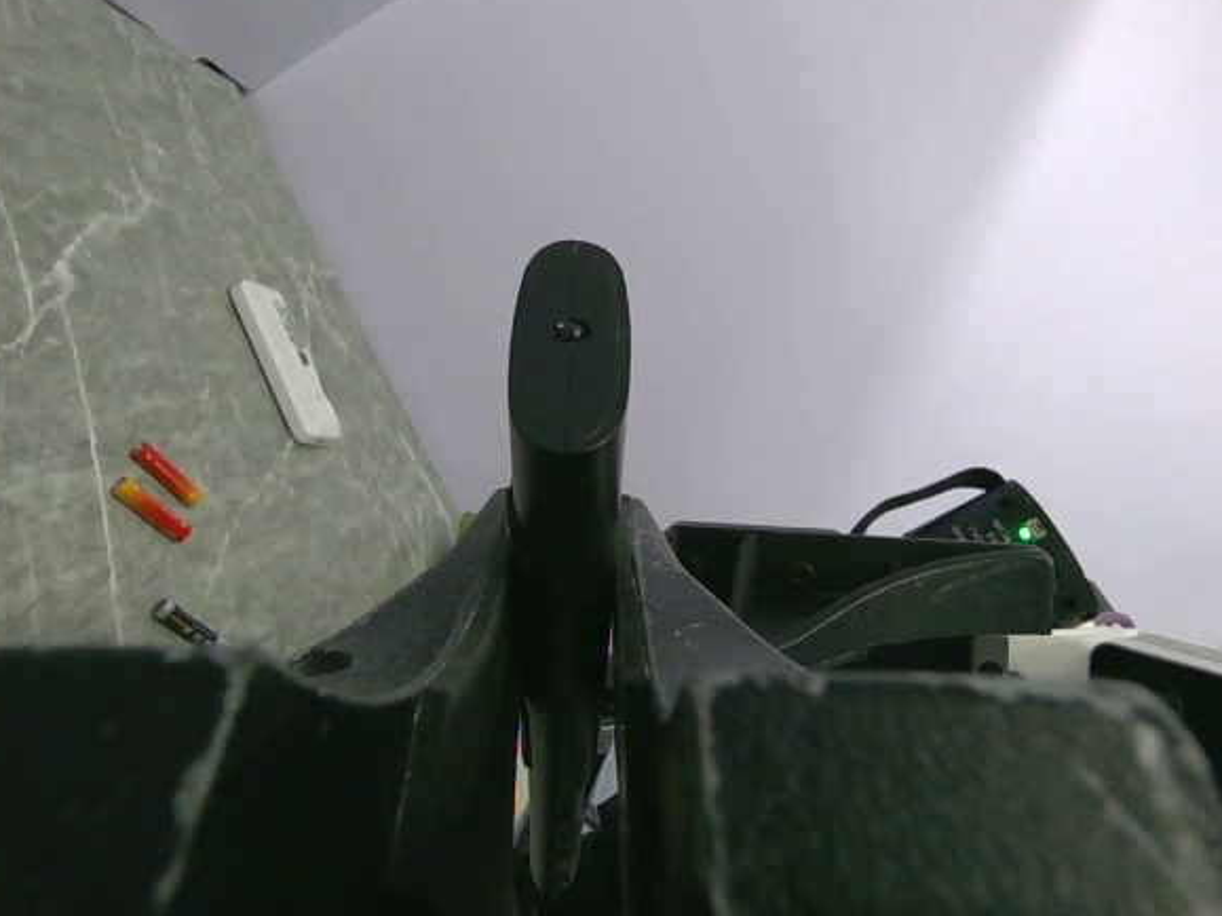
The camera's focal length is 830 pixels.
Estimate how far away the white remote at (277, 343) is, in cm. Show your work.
Physical span ≈ 13.3 cm
Endpoints: (250, 282), (322, 444)
Span in pixels = √((322 - 250)² + (444 - 282)²) = 177 px
Depth = focal length · physical span / span in pixels = 830 · 13.3 / 177 = 62.4 cm
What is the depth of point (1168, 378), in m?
0.758
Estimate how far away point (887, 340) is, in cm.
78.8
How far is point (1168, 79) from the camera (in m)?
0.750
